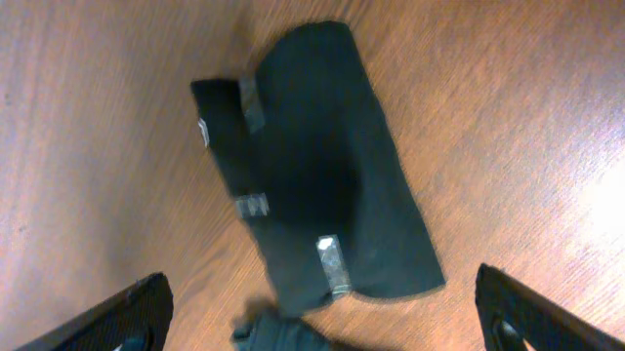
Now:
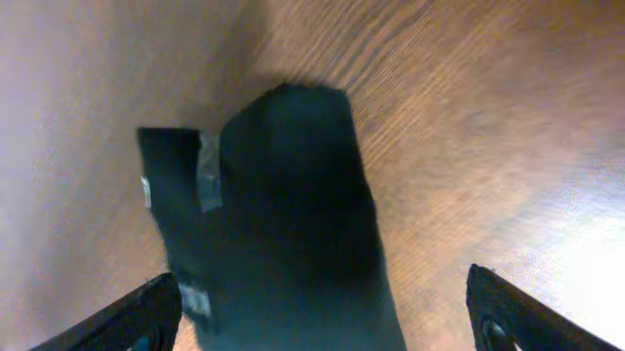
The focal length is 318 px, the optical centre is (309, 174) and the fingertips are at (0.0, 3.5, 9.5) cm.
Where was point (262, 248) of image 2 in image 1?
[302, 151]
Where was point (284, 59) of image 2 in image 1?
[294, 15]
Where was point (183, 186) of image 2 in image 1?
[233, 122]
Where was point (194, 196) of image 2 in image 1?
[243, 127]
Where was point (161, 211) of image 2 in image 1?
[217, 144]
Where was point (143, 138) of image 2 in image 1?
[195, 89]
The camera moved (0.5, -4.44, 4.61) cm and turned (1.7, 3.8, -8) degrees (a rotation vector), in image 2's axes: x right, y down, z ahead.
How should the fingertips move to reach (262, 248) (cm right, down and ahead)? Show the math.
In image 1: (302, 151)
Lens distortion: small
Without the rotation = (302, 151) rotated by (-1.7, -3.8, 8) degrees = (284, 158)
Shift in y = 158 - 248 = -90 px
Pixels from centre = 158 - 174 = -16 px
Depth = (focal length * move down - pixels from centre * move ahead) / shift = (318 * (-4.44) - (-16) * 4.61) / (-90) = (-1411.92 - (-73.76)) / (-90) = -1338.16 / (-90) = 14.9 cm
Right of the camera = (x - centre x) * depth / focal length = (262 - 309) * 14.9 / 318 = -2.2 cm
Down from the camera = (y - centre y) * depth / focal length = (248 - 174) * 14.9 / 318 = 3.5 cm
From the fingertips = (right, down, depth) - fingertips = (-2.2, 3.5, 14.9) - (0.0, 3.5, 9.5) = (-2.2, 0.0, 5.4) cm
Would the fingertips close on that exact spot? no
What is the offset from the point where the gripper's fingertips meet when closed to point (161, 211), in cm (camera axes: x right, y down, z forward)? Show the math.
In image 1: (217, 144)
Lens distortion: small
Without the rotation = (217, 144) rotated by (-1.7, -3.8, 8) degrees = (199, 139)
Shift in y = 139 - 211 = -72 px
Pixels from centre = 139 - 174 = -35 px
Depth = (focal length * move down - pixels from centre * move ahead) / shift = (318 * (-4.44) - (-35) * 4.61) / (-72) = (-1411.92 - (-161.35)) / (-72) = -1250.57 / (-72) = 17.4 cm
Right of the camera = (x - centre x) * depth / focal length = (161 - 309) * 17.4 / 318 = -8.1 cm
Down from the camera = (y - centre y) * depth / focal length = (211 - 174) * 17.4 / 318 = 2.0 cm
From the fingertips = (right, down, depth) - fingertips = (-8.1, 2.0, 17.4) - (0.0, 3.5, 9.5) = (-8.1, -1.5, 7.9) cm
Would the fingertips close on that exact spot? no
